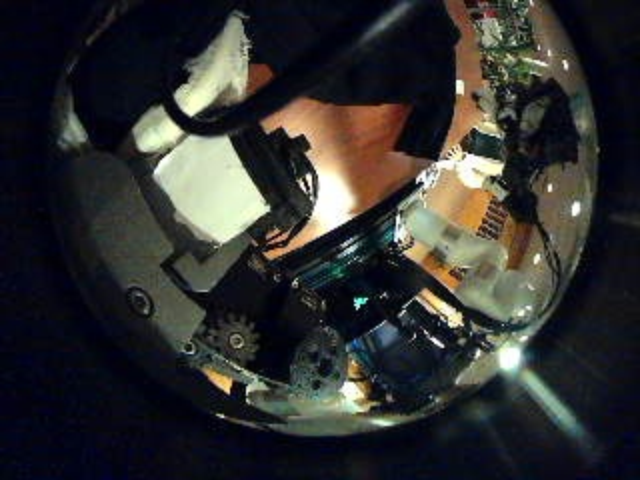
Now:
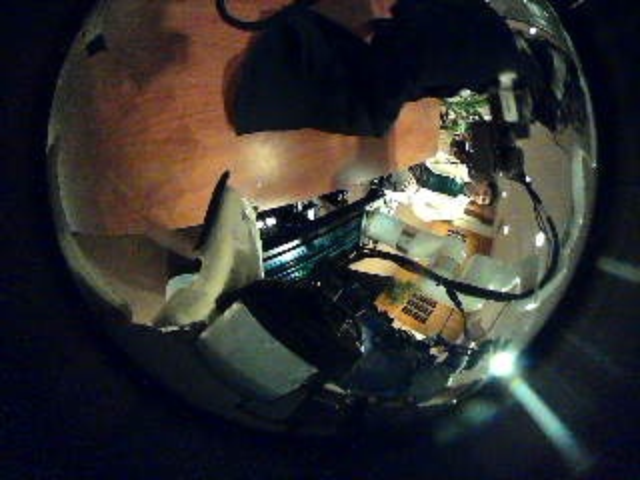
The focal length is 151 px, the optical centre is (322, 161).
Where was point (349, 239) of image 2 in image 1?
[382, 239]
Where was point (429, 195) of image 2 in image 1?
[475, 160]
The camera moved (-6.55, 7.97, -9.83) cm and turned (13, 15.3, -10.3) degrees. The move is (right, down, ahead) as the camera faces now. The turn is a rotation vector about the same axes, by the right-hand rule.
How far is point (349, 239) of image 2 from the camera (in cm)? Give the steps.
Match in image 1: (382, 239)
Lens distortion: too large to triangulate
Depth by eye ≈ 44.0 cm
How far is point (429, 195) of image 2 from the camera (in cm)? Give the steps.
Match in image 1: (475, 160)
Lens distortion: too large to triangulate
Depth by eye ≈ 96.8 cm
